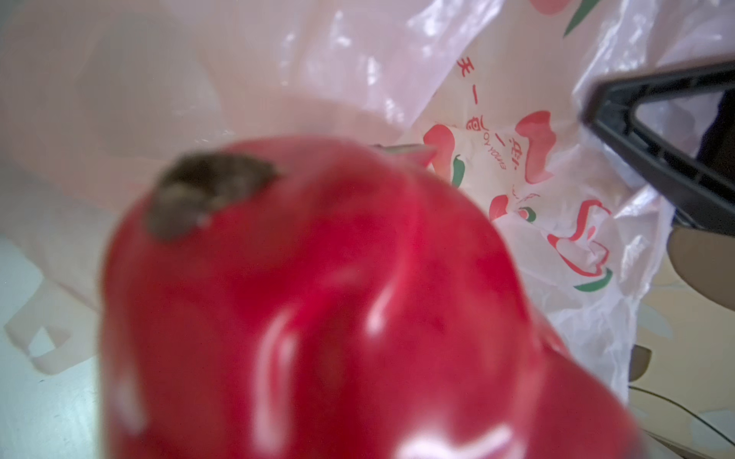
Can you tell how far pixel (66, 227) is from the camera? I need it in inches. Format: JSON Answer: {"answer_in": 6.3}
Can you tell how much farther the camera is from pixel (644, 343) than from pixel (517, 202)? I need it in inches. Format: JSON Answer: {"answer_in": 10.7}
Estimate how far from the lens pixel (568, 96) is. I need it in inches. Format: JSON Answer: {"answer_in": 4.7}
Please report the distance between the lens and pixel (614, 84). I need it in inches. Format: JSON Answer: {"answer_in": 3.9}
